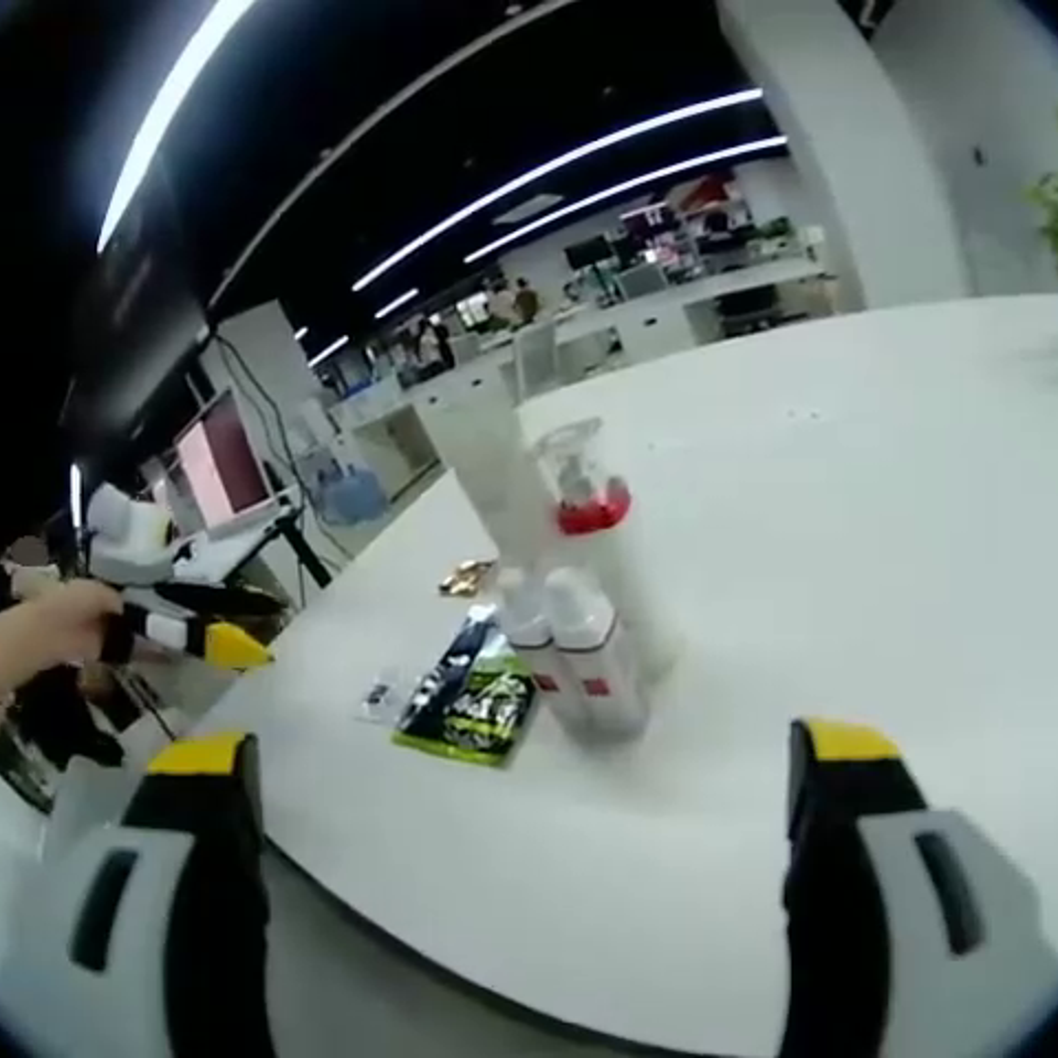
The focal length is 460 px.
- would the small white bottle @ (587, 633) be more than 3in across
- No
- Range to the small white bottle @ (587, 633) (inches)?
- Approx. 8.5in
